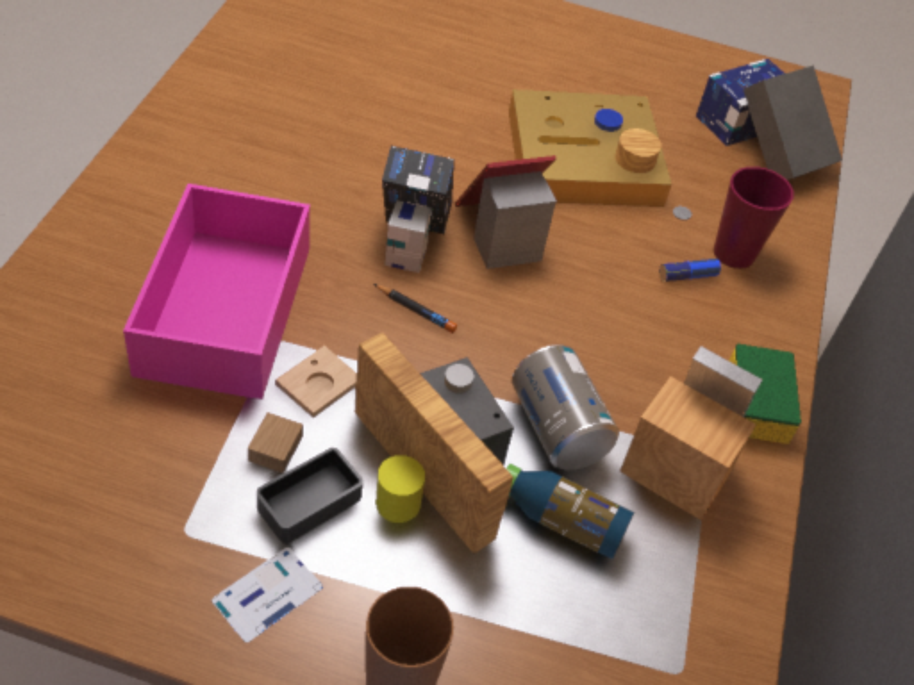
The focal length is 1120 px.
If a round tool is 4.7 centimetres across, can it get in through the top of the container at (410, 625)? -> Yes.
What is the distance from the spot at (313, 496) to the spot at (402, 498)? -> Approx. 9.5 centimetres.
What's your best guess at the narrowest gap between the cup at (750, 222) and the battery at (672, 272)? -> Approx. 1.5 centimetres.
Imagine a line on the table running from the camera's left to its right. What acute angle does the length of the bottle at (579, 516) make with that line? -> Approx. 27°.
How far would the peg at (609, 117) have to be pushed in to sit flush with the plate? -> Approx. 0.8 centimetres.
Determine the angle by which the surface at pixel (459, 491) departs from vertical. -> Approx. 0°.
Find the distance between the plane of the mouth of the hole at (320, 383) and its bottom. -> Approx. 0.8 centimetres.
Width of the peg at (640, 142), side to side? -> Approx. 5.2 centimetres.
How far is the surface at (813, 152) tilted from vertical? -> Approx. 51°.
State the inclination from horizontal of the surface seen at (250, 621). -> Approx. 0°.
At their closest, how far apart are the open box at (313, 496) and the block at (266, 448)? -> Approx. 1.5 centimetres.
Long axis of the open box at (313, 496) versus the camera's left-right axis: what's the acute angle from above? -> Approx. 39°.
